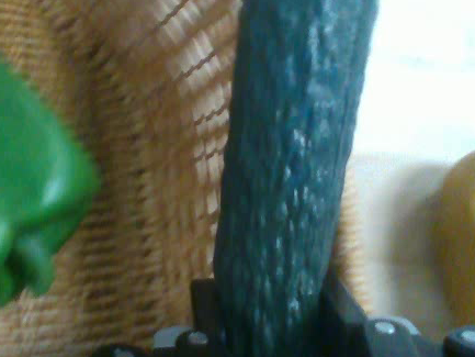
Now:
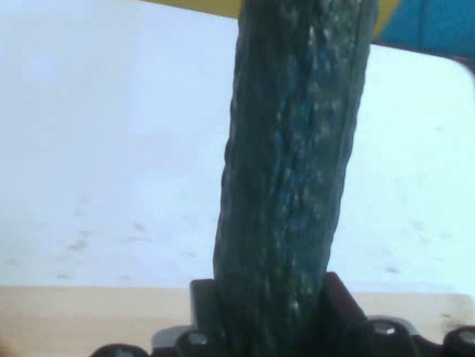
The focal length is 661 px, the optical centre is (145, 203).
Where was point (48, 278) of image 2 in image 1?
out of view
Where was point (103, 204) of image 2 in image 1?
out of view
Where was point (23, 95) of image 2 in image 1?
out of view
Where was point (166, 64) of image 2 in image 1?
out of view
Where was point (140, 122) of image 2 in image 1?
out of view
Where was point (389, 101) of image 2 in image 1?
out of view
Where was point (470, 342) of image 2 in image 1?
on the gripper
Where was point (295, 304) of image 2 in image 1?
moved
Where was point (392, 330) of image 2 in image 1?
on the gripper
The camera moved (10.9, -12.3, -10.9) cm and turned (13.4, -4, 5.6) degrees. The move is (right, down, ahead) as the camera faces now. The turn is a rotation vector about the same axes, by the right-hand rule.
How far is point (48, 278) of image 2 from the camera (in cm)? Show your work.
Same point in image 1: out of view, so can't triangulate
Depth ≈ 45.7 cm
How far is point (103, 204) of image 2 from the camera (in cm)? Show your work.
Same point in image 1: out of view, so can't triangulate
Depth ≈ 49.1 cm
